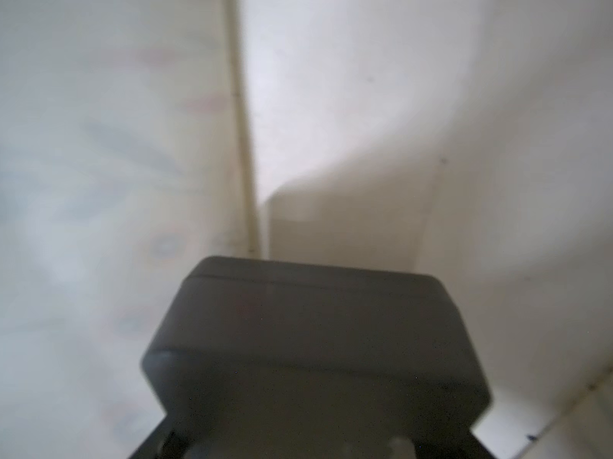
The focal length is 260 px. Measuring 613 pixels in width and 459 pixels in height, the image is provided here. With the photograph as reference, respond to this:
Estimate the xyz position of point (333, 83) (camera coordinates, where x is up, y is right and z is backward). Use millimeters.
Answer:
(42, 8, -80)

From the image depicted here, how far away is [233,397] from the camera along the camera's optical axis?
5.6 centimetres

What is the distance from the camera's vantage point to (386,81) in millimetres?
79

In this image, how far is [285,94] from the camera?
0.08 m

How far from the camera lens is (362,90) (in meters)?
0.08

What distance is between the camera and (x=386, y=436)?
0.06 meters

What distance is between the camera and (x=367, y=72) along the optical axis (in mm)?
78

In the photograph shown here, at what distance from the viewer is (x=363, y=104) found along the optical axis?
82mm

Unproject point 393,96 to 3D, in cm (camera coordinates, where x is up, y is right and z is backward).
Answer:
(3.8, 2.6, -8.0)

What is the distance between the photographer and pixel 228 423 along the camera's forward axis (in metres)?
0.06

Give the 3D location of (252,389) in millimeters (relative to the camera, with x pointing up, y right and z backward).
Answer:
(-32, -12, -54)

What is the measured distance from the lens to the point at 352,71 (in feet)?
0.26
